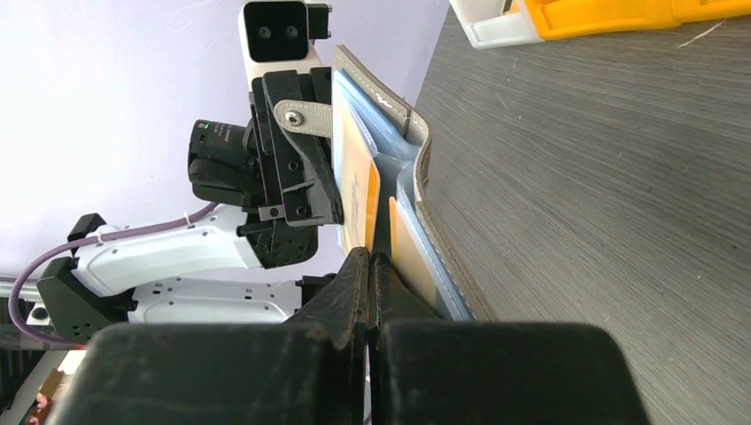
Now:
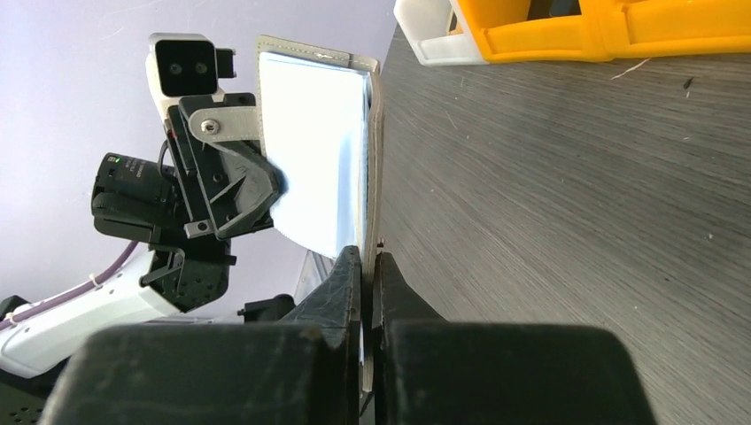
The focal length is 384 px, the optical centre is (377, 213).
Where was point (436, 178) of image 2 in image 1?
[485, 160]
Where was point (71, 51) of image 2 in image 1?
[146, 45]
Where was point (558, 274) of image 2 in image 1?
[613, 247]
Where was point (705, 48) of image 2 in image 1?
out of view
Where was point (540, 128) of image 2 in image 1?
[597, 103]
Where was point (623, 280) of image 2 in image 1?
[685, 249]
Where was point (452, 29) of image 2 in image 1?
[507, 8]
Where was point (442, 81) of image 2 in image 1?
[494, 64]
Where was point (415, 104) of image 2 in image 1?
[465, 88]
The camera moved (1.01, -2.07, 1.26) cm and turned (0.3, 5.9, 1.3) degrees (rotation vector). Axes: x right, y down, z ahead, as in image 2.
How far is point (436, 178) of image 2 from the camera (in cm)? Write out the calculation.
Match in image 1: (485, 160)
Lens distortion: small
Corrected for the turn = (485, 160) rotated by (-0.3, -5.9, -1.3) degrees = (442, 161)
Parallax in y = 161 − 178 = -17 px
Pixels from centre = 161 − 213 = -52 px
Depth = (focal length × move down − pixels from centre × move ahead) ÷ parallax = (384 × (-2.07) − (-52) × 1.26) ÷ (-17) = (-794.88 − (-65.52)) ÷ (-17) = -729.36 ÷ (-17) = 42.9 cm
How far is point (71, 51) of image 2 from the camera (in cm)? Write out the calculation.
Match in image 1: (146, 45)
Lens distortion: small
Corrected for the turn = (146, 45) rotated by (-0.3, -5.9, -1.3) degrees = (85, 41)
Parallax in x = 85 − 71 = 14 px
Pixels from centre = 85 − 377 = -292 px
Depth = (focal length × move right − pixels from centre × move ahead) ÷ parallax = (384 × 1.01 − (-292) × 1.26) ÷ 14 = (387.84 − (-367.92)) ÷ 14 = 755.76 ÷ 14 = 54.0 cm
